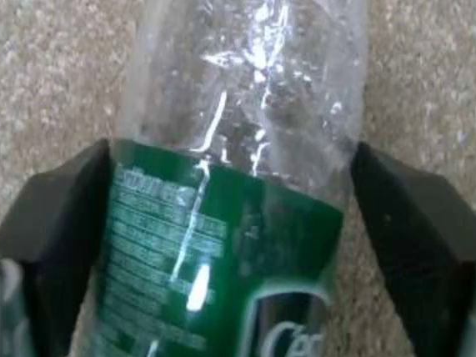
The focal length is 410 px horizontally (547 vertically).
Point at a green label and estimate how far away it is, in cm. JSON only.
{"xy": [216, 277], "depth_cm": 9.2}
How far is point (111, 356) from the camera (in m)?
0.099
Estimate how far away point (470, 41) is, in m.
0.136
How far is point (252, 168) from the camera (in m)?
0.099
